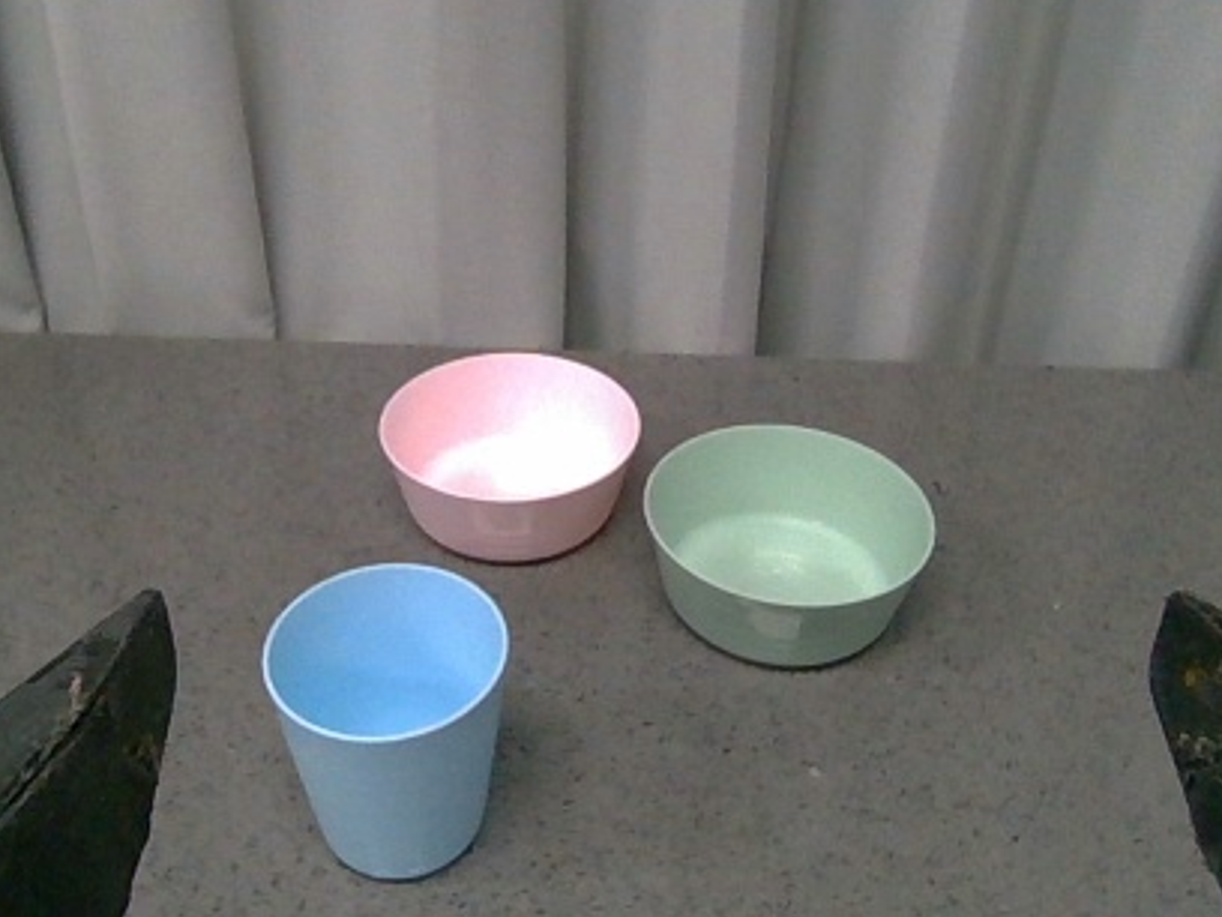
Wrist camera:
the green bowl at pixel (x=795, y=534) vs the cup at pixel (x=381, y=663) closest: The cup.
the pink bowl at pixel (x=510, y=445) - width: 4 in.
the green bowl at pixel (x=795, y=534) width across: 5 in.
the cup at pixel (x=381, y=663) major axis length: 4 in.
